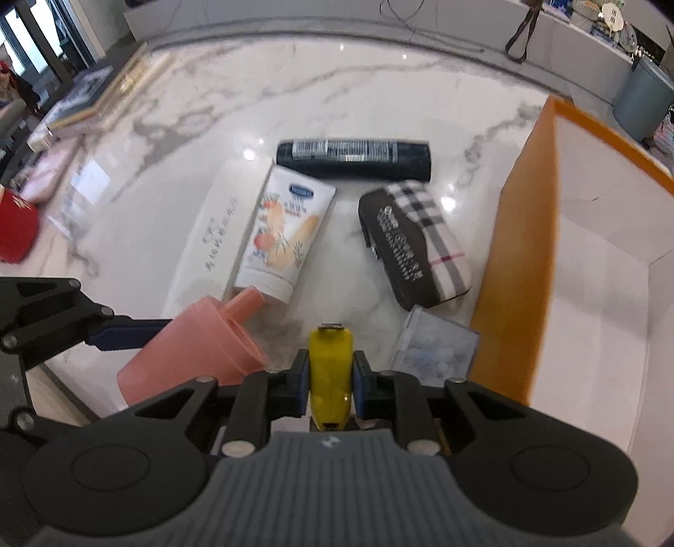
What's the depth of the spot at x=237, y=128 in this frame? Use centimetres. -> Its depth is about 32.1cm.
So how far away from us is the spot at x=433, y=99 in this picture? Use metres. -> 0.319m, roughly.
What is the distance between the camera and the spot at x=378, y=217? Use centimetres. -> Somewhere near 23.7cm.
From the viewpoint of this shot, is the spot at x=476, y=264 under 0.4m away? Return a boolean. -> True
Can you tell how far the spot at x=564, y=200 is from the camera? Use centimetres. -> Close to 22.7cm.
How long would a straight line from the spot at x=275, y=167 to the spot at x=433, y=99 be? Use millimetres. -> Best guess: 216mm.
